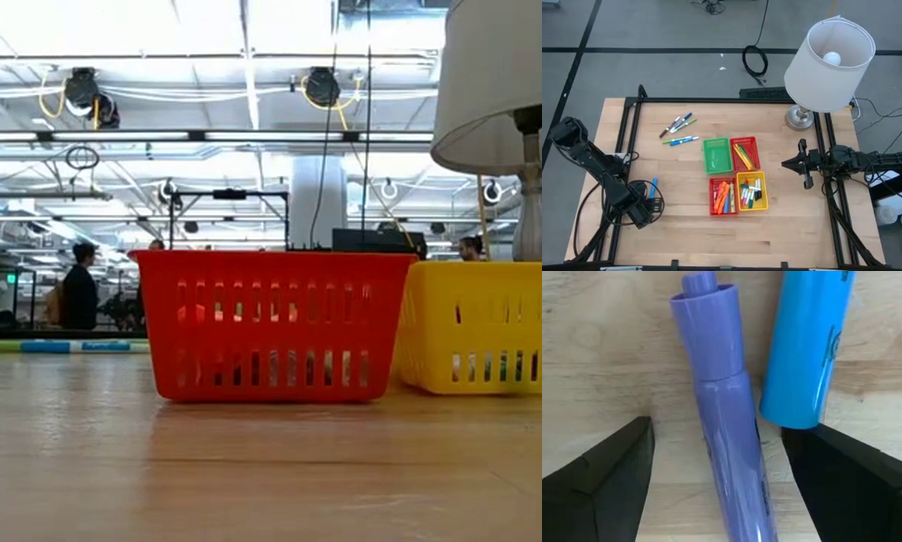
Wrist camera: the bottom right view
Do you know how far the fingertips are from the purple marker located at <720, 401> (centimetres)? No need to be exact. 3
